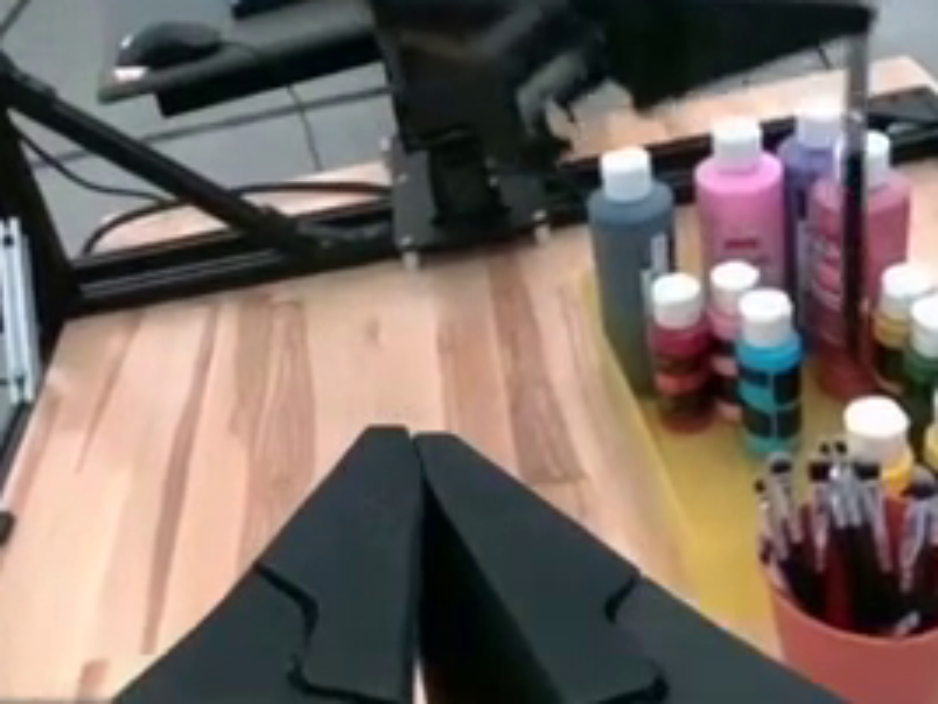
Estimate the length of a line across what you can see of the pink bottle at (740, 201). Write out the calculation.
Physical span ≈ 8.3 cm
Opposite edges: (740, 120), (740, 260)
Apparent span = 260 - 120 = 140 px
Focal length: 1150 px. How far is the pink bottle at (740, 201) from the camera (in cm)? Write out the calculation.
Distance from the camera = focal length * physical span / apparent span = 1150 * 8.3 / 140 = 68.2 cm
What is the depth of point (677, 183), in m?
0.92
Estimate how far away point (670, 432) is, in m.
0.70
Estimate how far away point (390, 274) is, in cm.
92.6
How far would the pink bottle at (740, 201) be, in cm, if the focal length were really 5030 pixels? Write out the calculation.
Distance from the camera = focal length * physical span / apparent span = 5030 * 8.3 / 140 = 298.2 cm
